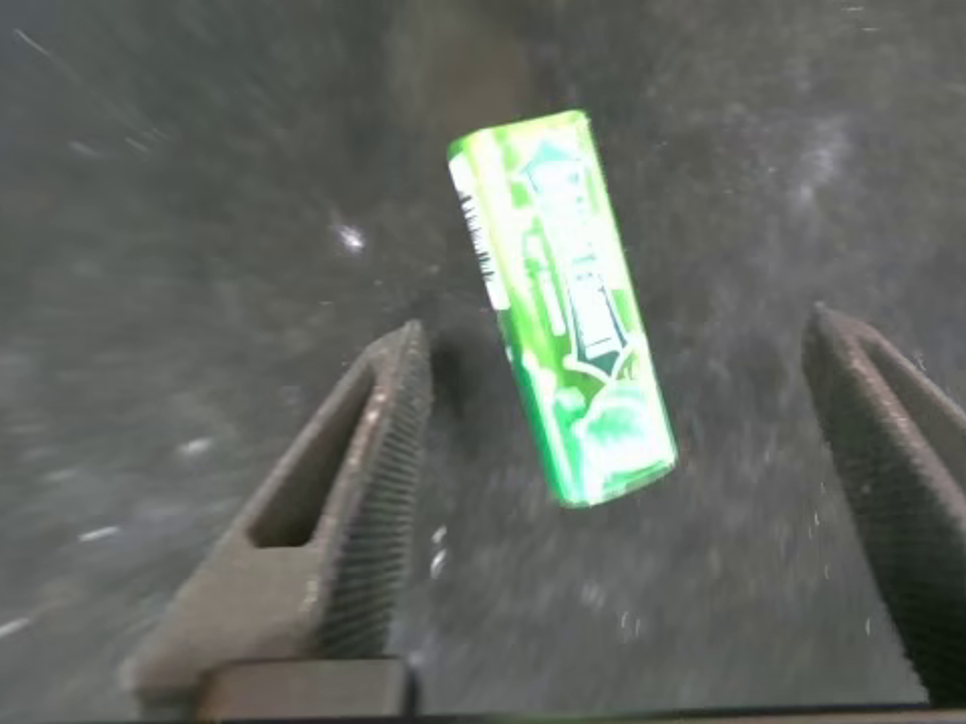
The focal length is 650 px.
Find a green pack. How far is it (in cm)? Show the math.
Location: (558, 302)
Edges: (512, 122), (617, 498)
Size in pixels = √((617 − 512)² + (498 − 122)²) = 390 px
Actual size ≈ 8.3 cm
Distance = focal length × actual size / size in pixels = 650 × 8.3 / 390 = 13.8 cm
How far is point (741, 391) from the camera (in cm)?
17.7
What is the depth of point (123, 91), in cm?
12.0
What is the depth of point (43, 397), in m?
0.119
